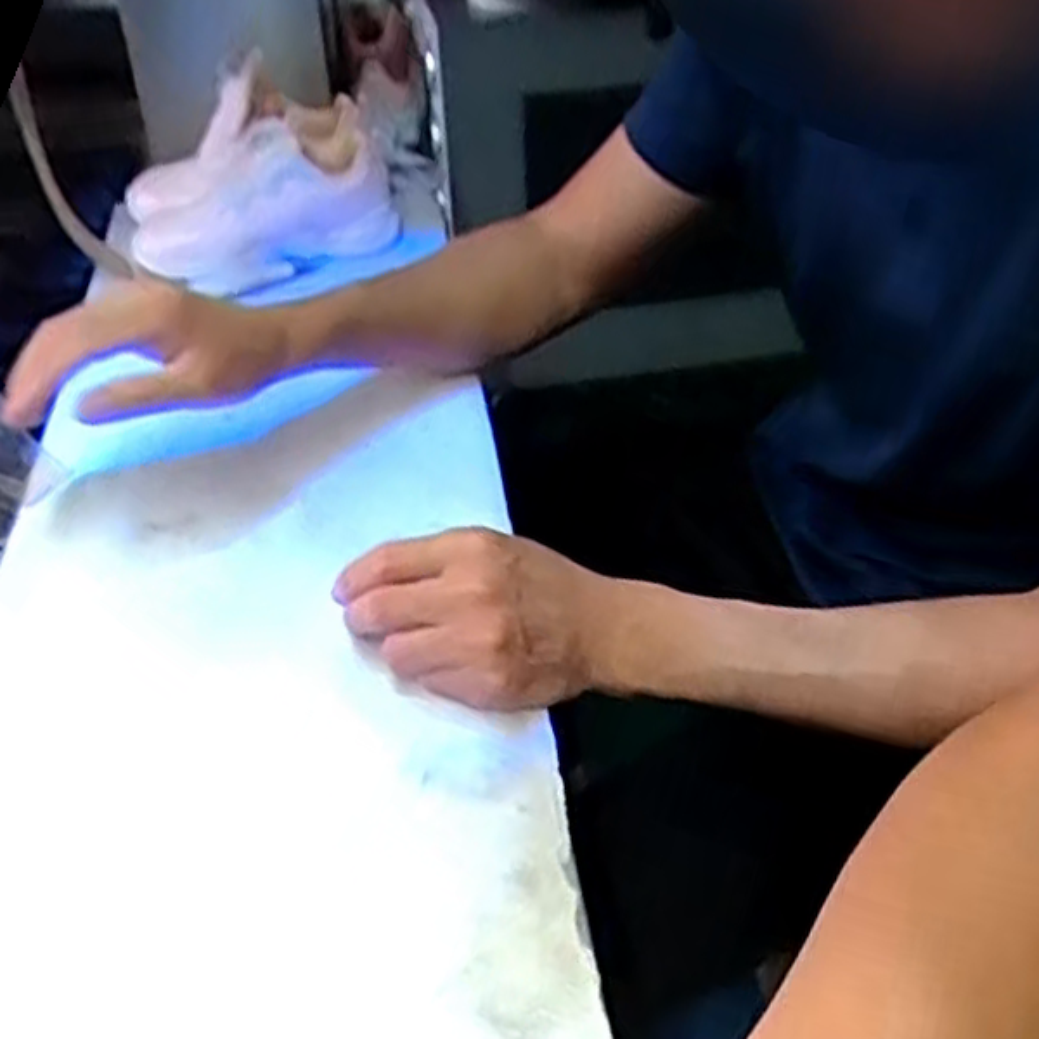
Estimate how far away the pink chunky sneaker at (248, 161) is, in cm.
91.8
